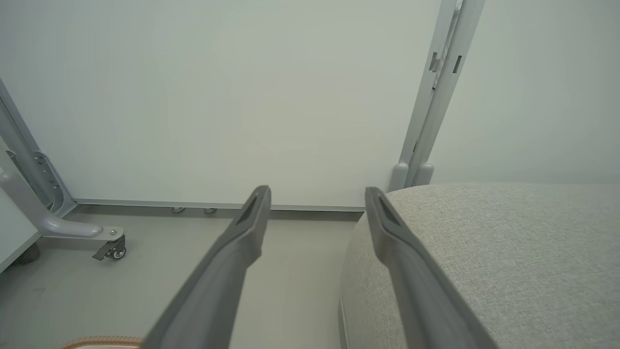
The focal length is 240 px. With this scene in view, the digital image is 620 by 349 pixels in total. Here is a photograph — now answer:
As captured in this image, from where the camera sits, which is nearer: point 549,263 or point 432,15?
point 549,263

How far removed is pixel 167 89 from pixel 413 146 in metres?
0.60

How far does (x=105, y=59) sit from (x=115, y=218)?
0.49 meters

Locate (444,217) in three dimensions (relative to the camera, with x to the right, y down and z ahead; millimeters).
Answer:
(168, 55, 293)

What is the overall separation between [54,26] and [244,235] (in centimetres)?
68.9

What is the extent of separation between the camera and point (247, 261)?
0.08 metres

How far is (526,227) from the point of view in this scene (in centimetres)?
26.7

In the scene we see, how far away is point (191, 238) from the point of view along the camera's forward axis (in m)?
0.68

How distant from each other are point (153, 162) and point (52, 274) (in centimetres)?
37.7

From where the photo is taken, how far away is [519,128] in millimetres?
578

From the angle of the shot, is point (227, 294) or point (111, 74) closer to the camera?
point (227, 294)

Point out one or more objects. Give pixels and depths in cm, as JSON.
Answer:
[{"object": "seat", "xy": [485, 251], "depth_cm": 24.4}]

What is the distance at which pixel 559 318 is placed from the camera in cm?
18.1

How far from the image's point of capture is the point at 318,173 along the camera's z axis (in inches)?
25.46

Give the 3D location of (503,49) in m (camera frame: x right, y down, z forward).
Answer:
(0.411, -0.264, 0.483)

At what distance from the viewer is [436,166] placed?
0.64m

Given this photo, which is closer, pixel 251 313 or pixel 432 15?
pixel 432 15

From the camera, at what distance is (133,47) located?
0.47 meters
